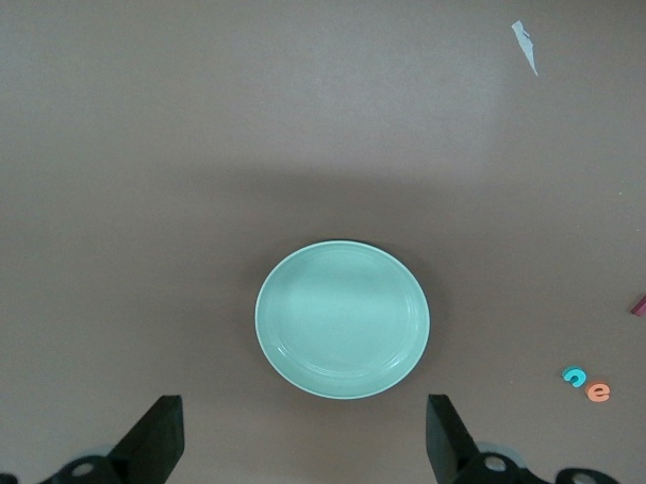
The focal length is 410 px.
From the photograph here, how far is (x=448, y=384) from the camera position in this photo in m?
0.501

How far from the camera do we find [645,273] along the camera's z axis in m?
0.443

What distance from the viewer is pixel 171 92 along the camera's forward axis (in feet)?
1.430

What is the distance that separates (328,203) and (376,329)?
6.21 inches

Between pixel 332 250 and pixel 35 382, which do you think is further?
pixel 35 382

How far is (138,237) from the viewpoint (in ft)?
1.586

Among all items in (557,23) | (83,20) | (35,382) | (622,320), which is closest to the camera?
(557,23)

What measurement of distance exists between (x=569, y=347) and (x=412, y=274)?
8.55 inches

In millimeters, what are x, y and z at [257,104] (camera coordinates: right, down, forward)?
(-69, -143, 432)

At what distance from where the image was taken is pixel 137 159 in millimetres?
458

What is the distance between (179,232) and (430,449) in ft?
1.321

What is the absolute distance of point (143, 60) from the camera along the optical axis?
0.430m

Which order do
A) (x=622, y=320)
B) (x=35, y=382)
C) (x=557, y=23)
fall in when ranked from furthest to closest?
(x=35, y=382) > (x=622, y=320) > (x=557, y=23)

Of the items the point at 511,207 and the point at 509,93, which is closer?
the point at 509,93

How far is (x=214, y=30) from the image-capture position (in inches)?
16.38

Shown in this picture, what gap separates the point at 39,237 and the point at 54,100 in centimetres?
16.1

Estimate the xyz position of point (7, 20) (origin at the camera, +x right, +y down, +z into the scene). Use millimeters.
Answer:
(-321, -226, 431)

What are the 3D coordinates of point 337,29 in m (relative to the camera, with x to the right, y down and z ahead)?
(0.015, -0.209, 0.406)

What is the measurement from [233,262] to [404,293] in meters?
0.200

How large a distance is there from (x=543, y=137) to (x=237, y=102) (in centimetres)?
31.7

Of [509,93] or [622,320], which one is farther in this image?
[622,320]

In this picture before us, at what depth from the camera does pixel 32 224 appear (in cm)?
49.0

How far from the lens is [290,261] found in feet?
1.488
